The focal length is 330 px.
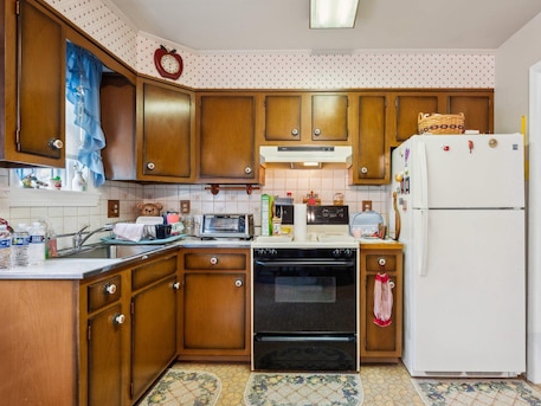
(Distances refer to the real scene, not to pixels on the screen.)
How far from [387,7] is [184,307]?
96.9 inches

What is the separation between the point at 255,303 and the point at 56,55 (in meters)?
1.82

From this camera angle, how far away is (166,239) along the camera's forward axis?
98.8 inches

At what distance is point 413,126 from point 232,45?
160 centimetres

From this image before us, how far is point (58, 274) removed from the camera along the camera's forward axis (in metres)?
1.43

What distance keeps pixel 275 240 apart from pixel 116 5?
1857 millimetres

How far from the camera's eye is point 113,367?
1680mm

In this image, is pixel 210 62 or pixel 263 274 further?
pixel 210 62

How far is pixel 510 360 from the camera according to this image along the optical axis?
1.93 m

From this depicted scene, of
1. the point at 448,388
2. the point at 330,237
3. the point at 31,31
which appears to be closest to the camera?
the point at 31,31

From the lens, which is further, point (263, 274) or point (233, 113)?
point (233, 113)

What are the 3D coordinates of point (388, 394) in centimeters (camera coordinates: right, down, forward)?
(73, 118, 193)

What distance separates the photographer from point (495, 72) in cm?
248

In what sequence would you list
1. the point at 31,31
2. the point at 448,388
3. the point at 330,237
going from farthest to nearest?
the point at 330,237, the point at 448,388, the point at 31,31

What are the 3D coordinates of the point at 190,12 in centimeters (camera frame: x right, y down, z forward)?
(-52, -127, 225)

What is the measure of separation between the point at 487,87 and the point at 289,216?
194 cm

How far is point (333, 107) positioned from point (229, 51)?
3.21 feet

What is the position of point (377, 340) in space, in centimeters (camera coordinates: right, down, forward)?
(77, 98, 224)

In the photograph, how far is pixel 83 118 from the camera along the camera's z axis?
2234 millimetres

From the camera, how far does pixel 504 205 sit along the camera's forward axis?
6.27ft

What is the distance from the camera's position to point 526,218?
81.0 inches

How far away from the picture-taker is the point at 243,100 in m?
2.76

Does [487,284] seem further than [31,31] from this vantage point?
Yes
